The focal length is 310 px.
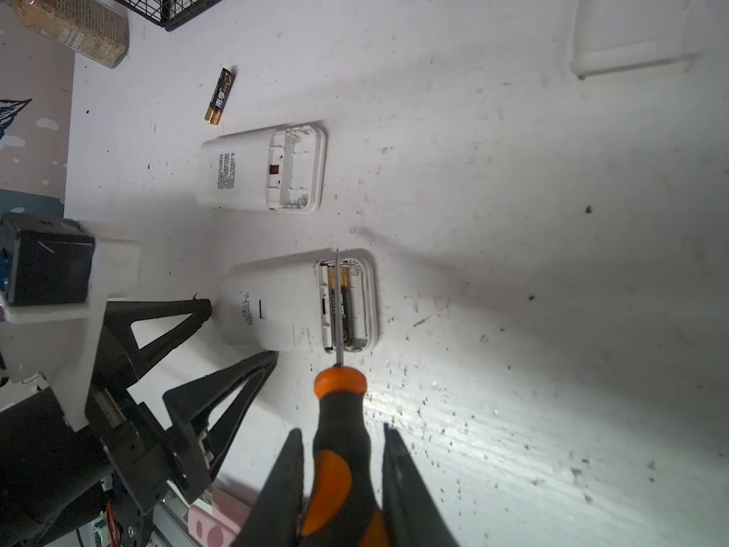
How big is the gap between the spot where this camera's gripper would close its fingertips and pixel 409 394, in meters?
0.085

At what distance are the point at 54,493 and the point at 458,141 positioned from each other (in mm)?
262

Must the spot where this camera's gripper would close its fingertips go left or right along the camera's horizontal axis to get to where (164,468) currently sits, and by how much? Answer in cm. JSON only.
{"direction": "left", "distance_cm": 10.4}

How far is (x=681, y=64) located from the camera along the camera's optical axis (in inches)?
4.76

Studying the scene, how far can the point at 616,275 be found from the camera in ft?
0.428

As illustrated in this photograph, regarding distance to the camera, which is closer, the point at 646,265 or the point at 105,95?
the point at 646,265

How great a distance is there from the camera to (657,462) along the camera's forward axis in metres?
0.124

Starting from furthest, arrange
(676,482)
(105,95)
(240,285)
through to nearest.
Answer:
(105,95) → (240,285) → (676,482)

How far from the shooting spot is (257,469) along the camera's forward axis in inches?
9.08

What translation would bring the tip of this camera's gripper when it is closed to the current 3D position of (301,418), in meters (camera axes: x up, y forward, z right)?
(-0.044, 0.115, -0.036)

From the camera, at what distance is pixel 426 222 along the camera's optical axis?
168 millimetres

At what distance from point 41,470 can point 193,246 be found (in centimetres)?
17.8

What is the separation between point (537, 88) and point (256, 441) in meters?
0.271

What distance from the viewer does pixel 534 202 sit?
0.144m

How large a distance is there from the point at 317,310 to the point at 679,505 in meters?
0.170

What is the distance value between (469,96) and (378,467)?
197 millimetres

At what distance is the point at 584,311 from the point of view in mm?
135

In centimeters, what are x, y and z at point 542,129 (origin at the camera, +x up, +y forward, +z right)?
(6.1, 14.3, 8.0)

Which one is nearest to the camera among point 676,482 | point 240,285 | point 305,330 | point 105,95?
point 676,482

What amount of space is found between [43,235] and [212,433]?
13.7 cm

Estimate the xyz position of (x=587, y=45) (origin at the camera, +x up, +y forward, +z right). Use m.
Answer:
(0.090, 0.135, 0.094)

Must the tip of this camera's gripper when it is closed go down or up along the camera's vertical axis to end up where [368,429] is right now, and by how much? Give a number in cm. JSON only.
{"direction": "down", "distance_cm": 3.8}

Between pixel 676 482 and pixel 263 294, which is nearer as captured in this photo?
pixel 676 482

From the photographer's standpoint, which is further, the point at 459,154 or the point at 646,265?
the point at 459,154

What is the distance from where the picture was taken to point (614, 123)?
0.131 meters

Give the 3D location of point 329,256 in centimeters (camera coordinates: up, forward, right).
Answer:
(1.1, 20.0, -2.3)

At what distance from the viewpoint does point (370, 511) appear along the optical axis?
0.210 feet
